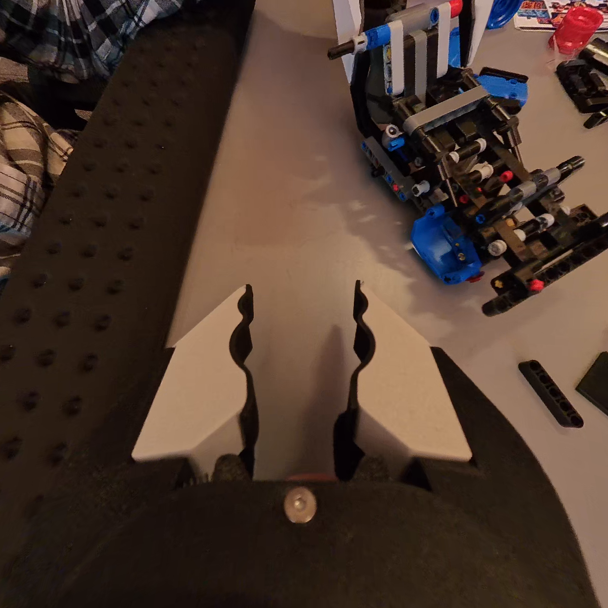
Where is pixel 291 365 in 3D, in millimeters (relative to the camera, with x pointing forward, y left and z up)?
(166, 7, -38)

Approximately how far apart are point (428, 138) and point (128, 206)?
18.4cm

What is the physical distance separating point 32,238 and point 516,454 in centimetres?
25.1

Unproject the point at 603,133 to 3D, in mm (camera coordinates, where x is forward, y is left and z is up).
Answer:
(232, -246, 139)

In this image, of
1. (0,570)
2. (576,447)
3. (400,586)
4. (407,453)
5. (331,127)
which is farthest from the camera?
(331,127)

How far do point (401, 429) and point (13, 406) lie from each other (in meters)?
0.184

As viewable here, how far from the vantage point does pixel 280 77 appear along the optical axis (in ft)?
0.853

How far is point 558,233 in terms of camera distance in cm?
14.1

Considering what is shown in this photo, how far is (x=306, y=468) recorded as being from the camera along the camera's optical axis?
14.6 centimetres

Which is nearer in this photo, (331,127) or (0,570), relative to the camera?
(0,570)

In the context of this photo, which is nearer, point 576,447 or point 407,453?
point 407,453

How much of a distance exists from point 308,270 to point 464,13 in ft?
0.549

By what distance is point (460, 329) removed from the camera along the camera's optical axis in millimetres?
173

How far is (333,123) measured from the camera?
0.239 meters

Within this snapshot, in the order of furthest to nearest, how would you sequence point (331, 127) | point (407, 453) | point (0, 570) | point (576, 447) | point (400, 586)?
1. point (331, 127)
2. point (576, 447)
3. point (0, 570)
4. point (407, 453)
5. point (400, 586)

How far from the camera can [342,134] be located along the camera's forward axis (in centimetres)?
23.4

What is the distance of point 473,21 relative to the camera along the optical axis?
0.159m

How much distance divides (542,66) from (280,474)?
0.405 m

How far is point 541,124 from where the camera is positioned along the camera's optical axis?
23.6cm

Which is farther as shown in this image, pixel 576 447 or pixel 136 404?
pixel 576 447

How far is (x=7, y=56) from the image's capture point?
249mm

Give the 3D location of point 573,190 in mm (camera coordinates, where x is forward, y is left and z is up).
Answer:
(211, -202, 85)

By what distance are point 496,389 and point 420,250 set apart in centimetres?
9.4
